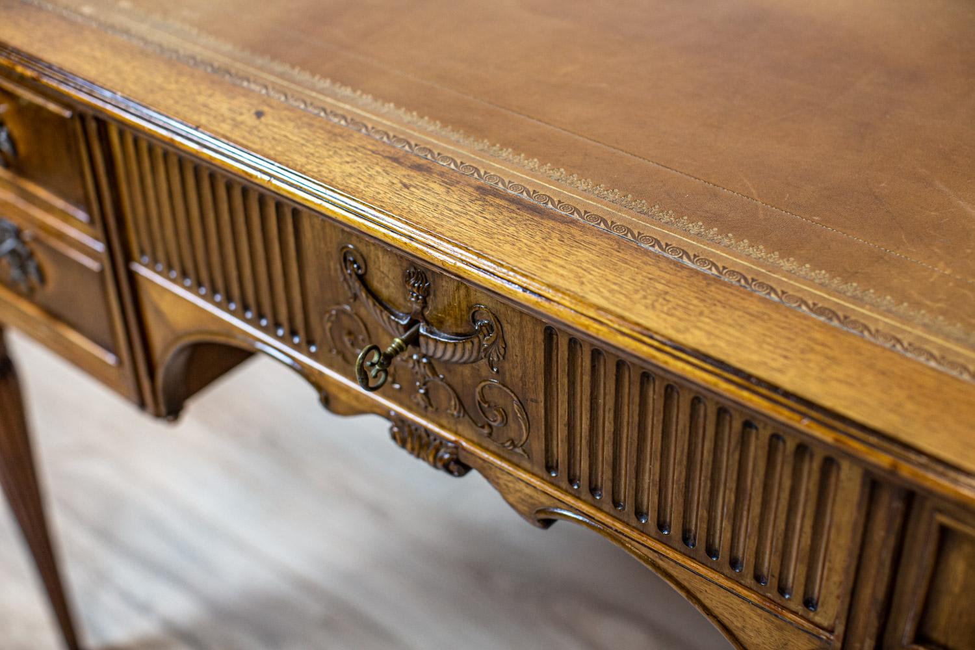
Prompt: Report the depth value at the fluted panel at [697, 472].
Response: 35.6 inches

